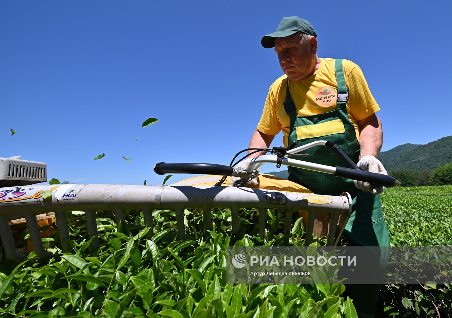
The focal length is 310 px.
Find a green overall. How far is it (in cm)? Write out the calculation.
Location: (333, 185)
Opposite edges: (287, 79), (374, 310)
Size in the image = √((374 − 287)² + (310 − 79)²) = 247 px
Actual size ≈ 119.1 cm
Distance = focal length × actual size ÷ size in the image = 310 × 119.1 ÷ 247 = 149.5 cm
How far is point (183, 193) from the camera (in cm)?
104.3
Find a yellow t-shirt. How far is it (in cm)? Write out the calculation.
Location: (317, 98)
Opposite edges: (263, 110), (367, 86)
Size in the image = √((367 − 263)² + (110 − 86)²) = 107 px
Actual size ≈ 53.8 cm
Distance = focal length × actual size ÷ size in the image = 310 × 53.8 ÷ 107 = 155.9 cm
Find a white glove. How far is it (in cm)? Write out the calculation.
Location: (370, 168)
Opposite edges: (370, 155), (371, 192)
Size in the image = √((371 − 370)² + (192 − 155)²) = 37 px
Actual size ≈ 14.9 cm
Distance = focal length × actual size ÷ size in the image = 310 × 14.9 ÷ 37 = 124.8 cm
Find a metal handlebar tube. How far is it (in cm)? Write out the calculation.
Location: (328, 170)
Opposite edges: (253, 159), (394, 180)
Size in the image = √((394 − 253)² + (180 − 159)²) = 143 px
Actual size ≈ 50.6 cm
Distance = focal length × actual size ÷ size in the image = 310 × 50.6 ÷ 143 = 109.7 cm
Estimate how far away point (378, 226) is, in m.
1.483
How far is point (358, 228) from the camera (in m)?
1.490
